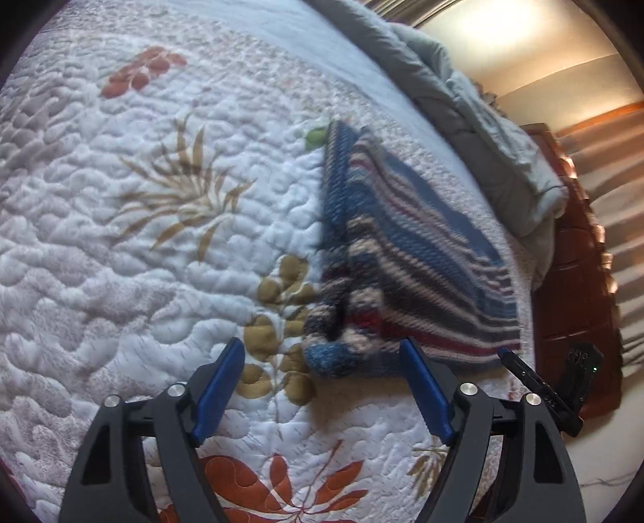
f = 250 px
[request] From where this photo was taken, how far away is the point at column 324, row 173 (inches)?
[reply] About 8.0 inches
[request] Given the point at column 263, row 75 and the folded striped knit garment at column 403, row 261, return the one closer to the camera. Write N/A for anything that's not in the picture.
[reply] The folded striped knit garment at column 403, row 261
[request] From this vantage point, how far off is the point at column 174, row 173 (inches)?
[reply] About 4.8 inches
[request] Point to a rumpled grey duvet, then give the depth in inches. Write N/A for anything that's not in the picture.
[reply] column 462, row 121, 22.2 inches
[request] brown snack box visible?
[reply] Nope
